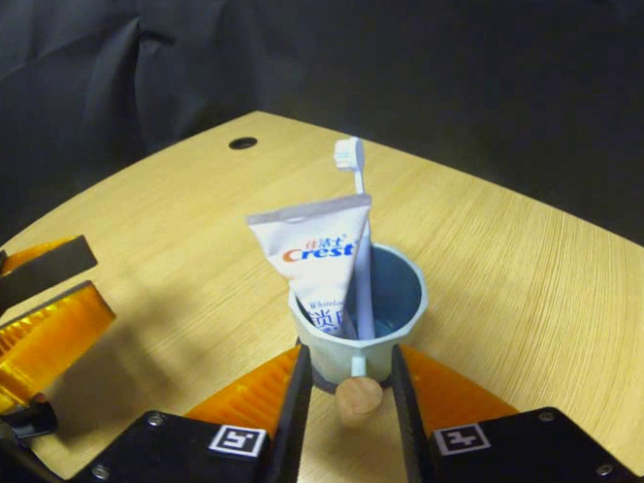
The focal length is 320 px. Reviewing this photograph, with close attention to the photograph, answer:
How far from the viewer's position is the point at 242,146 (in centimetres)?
52.1

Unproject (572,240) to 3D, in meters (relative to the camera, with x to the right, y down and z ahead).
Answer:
(0.297, 0.005, 0.283)

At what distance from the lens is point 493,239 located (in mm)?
306

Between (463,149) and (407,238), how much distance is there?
197 millimetres

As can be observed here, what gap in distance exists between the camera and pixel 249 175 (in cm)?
44.5

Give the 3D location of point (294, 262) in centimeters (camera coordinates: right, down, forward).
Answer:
(-1.1, 1.0, 12.6)

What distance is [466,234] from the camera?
317 mm

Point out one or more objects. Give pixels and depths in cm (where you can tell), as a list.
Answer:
- wooden desktop (548, 269): 26.3 cm
- toothbrush (356, 162)
- toothpaste tube (320, 259)
- pale blue cup (405, 315)

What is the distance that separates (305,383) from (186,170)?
1.546 feet

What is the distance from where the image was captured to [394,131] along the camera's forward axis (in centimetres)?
44.8

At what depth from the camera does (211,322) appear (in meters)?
0.27

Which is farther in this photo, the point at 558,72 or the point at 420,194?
the point at 420,194

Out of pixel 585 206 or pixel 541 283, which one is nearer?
pixel 541 283

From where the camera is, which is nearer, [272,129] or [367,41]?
[367,41]

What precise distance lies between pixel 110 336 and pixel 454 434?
327mm

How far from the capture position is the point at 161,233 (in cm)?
36.6

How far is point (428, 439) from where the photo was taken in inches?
2.71

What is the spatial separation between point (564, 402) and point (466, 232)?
0.759 feet
